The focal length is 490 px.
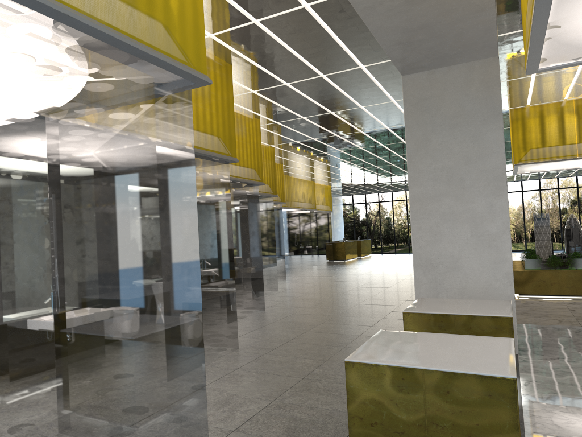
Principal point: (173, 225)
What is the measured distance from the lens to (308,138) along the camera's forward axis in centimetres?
1840

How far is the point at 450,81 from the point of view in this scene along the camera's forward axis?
30.2 feet

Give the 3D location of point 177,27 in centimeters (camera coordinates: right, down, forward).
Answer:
(5, -183, 448)

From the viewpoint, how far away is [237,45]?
9.12 meters

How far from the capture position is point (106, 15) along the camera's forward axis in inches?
144

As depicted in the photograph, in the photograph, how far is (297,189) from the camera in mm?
30942

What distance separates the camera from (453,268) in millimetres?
9196

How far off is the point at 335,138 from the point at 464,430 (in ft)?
52.7

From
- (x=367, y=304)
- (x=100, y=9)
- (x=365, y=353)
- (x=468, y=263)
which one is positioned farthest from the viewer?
(x=367, y=304)

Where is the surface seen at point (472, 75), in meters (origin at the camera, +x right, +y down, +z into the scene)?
(5.57, -2.78, 9.00)

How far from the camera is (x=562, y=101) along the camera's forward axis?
14417 millimetres

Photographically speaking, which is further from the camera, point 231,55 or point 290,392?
point 231,55

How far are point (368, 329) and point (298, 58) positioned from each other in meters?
6.35

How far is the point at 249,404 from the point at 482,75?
24.1 feet

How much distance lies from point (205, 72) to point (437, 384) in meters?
3.49

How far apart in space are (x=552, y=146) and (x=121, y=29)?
1598cm

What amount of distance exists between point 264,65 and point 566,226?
15.1 meters

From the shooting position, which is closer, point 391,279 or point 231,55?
point 231,55

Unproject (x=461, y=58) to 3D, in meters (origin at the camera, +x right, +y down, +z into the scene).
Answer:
(5.26, -3.04, 8.81)

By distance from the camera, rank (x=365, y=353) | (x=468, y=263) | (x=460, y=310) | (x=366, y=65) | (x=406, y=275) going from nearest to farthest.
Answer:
(x=365, y=353), (x=460, y=310), (x=468, y=263), (x=366, y=65), (x=406, y=275)

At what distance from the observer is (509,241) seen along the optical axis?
8696 millimetres

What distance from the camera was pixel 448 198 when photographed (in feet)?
30.3

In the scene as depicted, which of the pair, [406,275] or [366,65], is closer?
[366,65]
